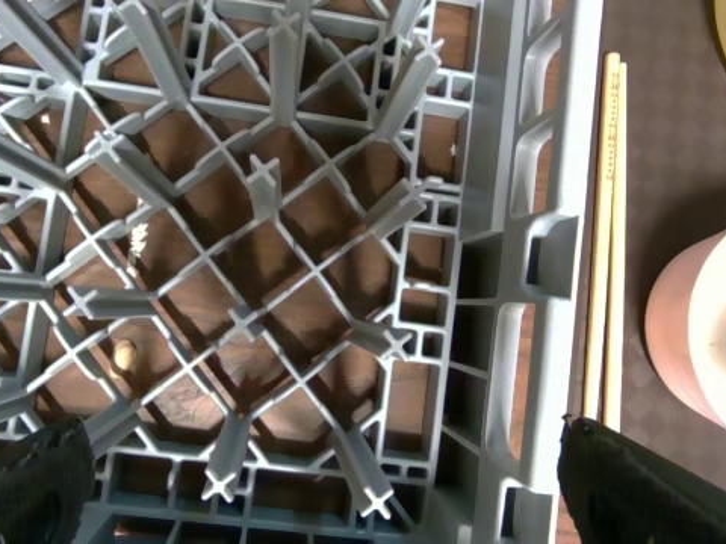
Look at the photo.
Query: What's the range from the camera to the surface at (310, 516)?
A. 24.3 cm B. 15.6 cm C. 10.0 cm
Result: A
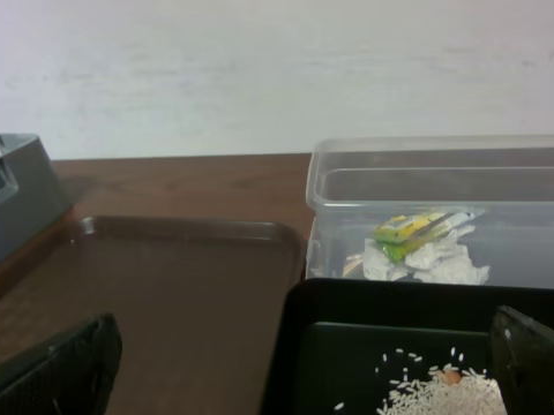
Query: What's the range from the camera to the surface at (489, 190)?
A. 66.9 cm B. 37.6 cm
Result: B
